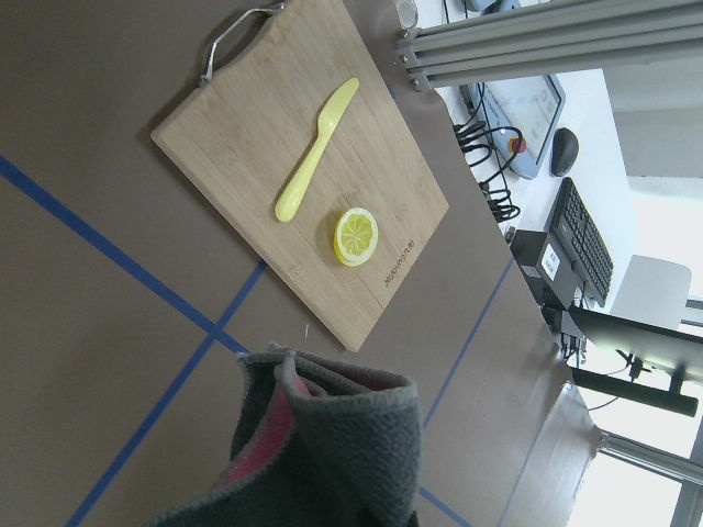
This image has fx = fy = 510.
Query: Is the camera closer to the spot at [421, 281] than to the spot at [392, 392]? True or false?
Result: false
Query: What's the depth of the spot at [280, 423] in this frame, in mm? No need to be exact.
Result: 152
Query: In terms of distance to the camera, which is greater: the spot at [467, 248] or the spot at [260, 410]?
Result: spot at [467, 248]
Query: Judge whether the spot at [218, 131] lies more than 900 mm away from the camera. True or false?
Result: false
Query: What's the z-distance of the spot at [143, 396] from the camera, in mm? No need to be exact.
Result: 432
